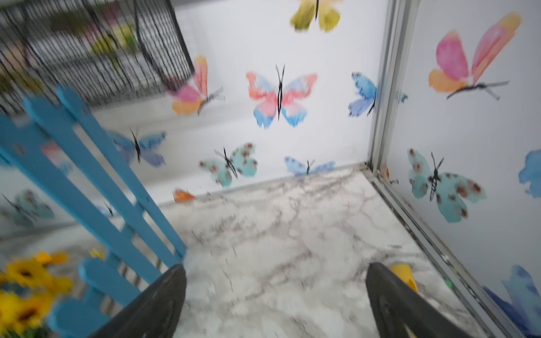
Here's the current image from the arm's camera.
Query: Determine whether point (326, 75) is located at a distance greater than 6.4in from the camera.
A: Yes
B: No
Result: A
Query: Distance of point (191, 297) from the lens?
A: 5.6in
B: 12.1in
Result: B
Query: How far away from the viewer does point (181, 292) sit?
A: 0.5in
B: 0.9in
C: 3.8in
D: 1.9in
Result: C
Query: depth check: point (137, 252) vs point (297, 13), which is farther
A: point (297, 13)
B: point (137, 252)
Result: A
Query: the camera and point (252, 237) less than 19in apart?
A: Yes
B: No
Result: A
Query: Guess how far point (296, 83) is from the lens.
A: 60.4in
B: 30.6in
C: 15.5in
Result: C
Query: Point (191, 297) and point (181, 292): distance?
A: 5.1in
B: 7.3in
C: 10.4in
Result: C
